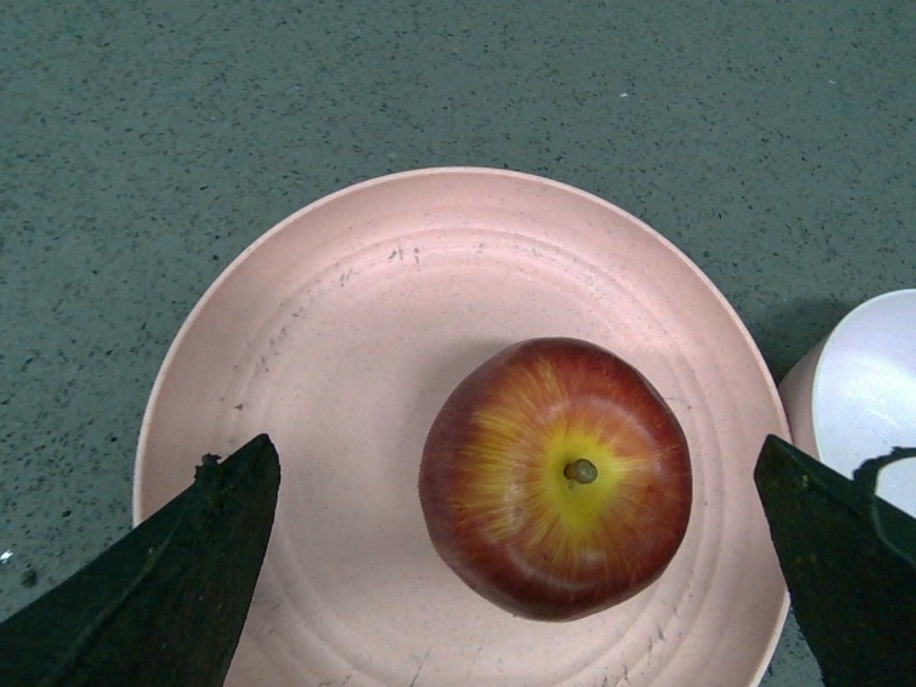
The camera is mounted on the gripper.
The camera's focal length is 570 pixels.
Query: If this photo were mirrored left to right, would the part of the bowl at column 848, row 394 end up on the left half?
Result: yes
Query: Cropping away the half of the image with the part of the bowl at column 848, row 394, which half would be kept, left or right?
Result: left
